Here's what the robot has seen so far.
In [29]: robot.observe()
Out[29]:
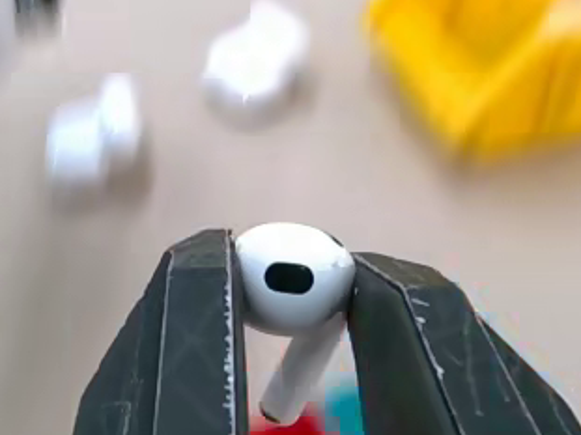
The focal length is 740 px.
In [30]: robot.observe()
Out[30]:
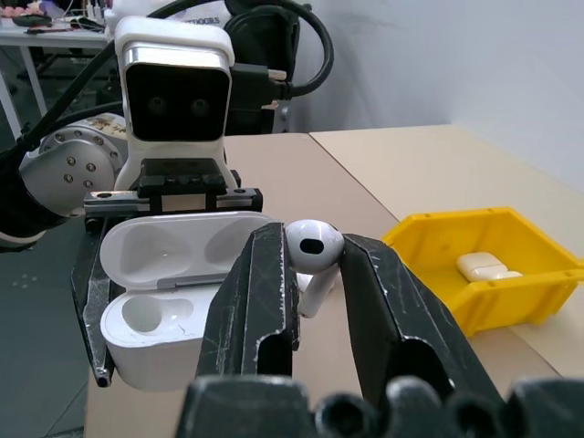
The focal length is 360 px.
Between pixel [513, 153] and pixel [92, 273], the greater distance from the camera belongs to pixel [513, 153].
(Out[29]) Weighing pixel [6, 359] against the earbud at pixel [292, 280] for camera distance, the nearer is the earbud at pixel [292, 280].
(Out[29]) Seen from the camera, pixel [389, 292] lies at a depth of 8.1 cm.
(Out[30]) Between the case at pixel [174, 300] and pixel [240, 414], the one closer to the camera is pixel [240, 414].
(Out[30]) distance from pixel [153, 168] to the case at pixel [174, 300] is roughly 6.9 cm
